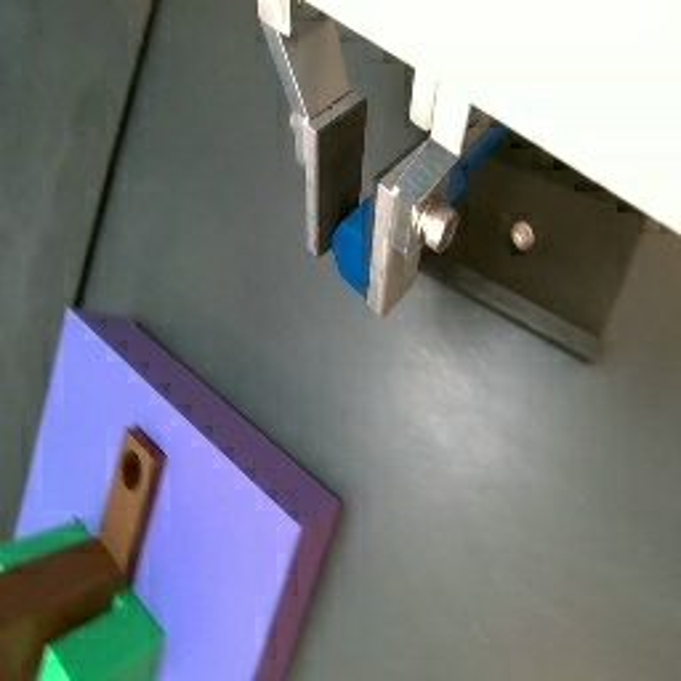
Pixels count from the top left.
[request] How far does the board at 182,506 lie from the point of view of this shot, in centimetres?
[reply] Close to 25.7 centimetres.
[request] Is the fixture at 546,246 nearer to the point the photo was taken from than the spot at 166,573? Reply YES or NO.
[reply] YES
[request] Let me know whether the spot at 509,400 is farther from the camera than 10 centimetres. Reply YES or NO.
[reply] YES
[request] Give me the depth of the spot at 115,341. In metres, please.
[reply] I'd estimate 0.305 metres.
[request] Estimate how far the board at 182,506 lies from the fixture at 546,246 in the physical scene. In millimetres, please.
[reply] About 237 millimetres.
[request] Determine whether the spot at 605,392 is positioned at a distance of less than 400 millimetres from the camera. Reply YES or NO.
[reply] YES
